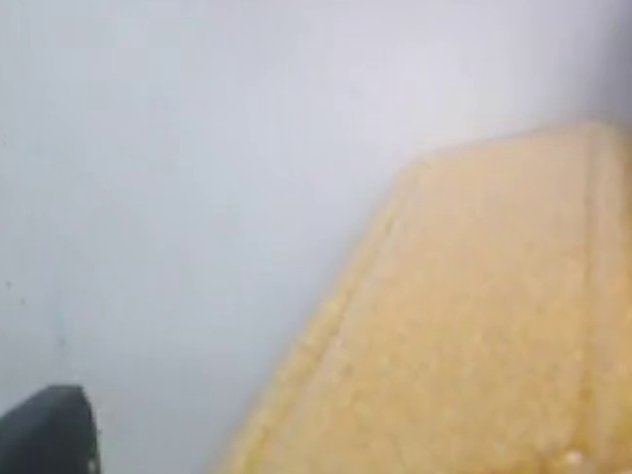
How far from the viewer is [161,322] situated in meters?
0.221

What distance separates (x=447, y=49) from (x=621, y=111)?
43 millimetres

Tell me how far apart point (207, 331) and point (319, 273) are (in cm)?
2.9

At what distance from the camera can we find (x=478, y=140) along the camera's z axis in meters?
0.213

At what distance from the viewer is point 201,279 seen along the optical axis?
219 millimetres

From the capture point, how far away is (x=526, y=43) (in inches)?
8.24

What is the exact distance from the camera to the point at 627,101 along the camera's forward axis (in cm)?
21.3

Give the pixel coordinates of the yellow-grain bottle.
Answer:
[457, 471]

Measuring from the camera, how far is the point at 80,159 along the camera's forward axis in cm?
21.3

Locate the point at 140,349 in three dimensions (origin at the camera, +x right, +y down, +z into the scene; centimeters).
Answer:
(-3.9, 2.5, 22.2)

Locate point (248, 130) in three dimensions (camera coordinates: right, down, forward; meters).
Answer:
(-0.015, -0.023, 0.212)

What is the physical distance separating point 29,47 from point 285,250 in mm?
68

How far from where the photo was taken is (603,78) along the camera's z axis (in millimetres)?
211

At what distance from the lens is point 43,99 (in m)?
0.210

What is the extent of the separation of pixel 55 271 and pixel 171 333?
2.8 centimetres

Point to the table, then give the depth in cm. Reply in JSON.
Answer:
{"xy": [99, 122], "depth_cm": 21.1}
